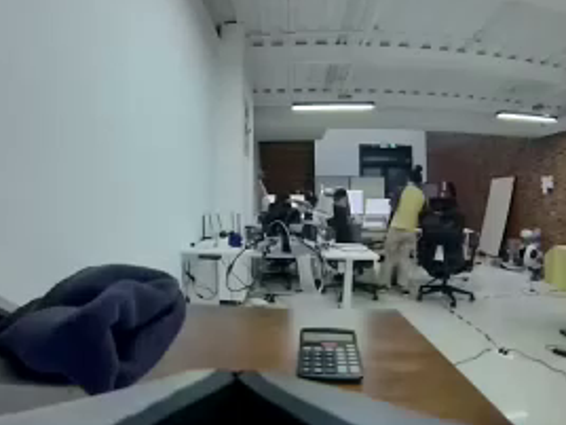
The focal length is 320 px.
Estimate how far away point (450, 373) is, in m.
0.503
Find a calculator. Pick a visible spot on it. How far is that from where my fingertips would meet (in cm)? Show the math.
Where the fingertips would meet: at (218, 364), depth ~ 10.7 cm
Calculator: at (332, 354), depth ~ 58.5 cm
Ahead = object depth - fingertip depth = 58.5 - 10.7 = 47.8 cm
Right of the fingertips ~ 19.4 cm
Down from the fingertips ~ 22.2 cm
Straight-line distance = sqrt(ahead**2 + right**2 + down**2) = sqrt(47.8**2 + 19.4**2 + 22.2**2) = 56.2 cm
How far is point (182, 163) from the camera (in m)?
2.053
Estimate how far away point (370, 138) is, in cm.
466.8
